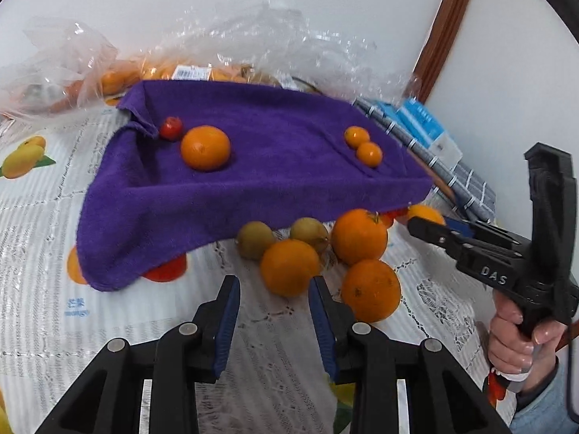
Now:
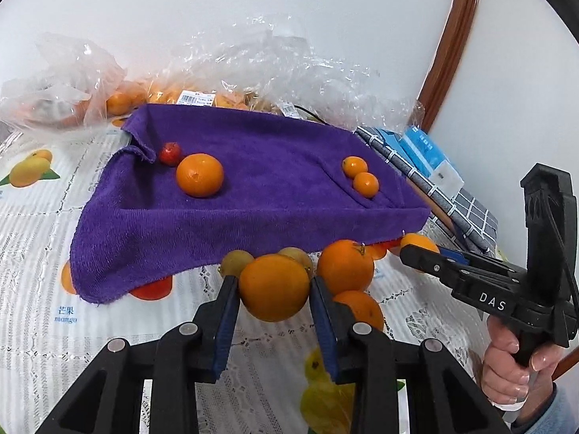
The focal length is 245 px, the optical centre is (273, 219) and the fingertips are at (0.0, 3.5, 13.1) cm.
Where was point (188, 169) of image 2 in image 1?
[193, 142]
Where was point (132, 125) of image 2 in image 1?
[130, 102]
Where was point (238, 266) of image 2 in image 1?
[256, 238]
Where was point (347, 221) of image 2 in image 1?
[358, 190]
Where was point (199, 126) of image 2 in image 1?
[199, 100]
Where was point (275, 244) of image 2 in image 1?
[290, 214]
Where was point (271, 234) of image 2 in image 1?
[285, 205]
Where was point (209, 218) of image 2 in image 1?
[224, 190]
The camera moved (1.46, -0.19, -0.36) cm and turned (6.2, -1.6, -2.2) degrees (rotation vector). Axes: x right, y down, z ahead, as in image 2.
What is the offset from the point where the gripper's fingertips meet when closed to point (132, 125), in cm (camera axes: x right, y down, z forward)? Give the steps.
In image 1: (130, 102)
Lens distortion: too large to triangulate
Depth by eye ≈ 20.6 cm
Right of the camera ≈ -14.5 cm
Down from the camera ≈ -9.7 cm
Offset = (right, down, depth) - fingertips = (-14.5, -9.7, 20.6) - (0.0, 3.5, 13.1) = (-14.5, -13.2, 7.5) cm
Between the fingers? no
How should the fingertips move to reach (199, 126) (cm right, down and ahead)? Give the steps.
In image 1: (199, 100)
Lens distortion: too large to triangulate
Depth by eye ≈ 28.4 cm
Right of the camera ≈ -9.4 cm
Down from the camera ≈ -11.8 cm
Offset = (right, down, depth) - fingertips = (-9.4, -11.8, 28.4) - (0.0, 3.5, 13.1) = (-9.4, -15.3, 15.3) cm
Between the fingers? no
